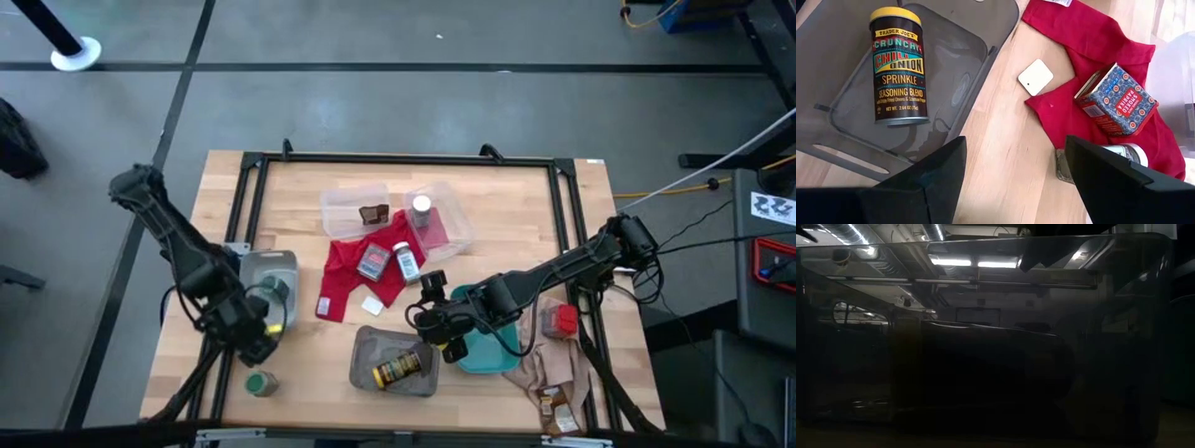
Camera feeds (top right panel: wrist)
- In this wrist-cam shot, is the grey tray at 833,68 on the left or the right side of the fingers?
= left
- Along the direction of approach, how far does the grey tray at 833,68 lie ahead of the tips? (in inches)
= 4.9
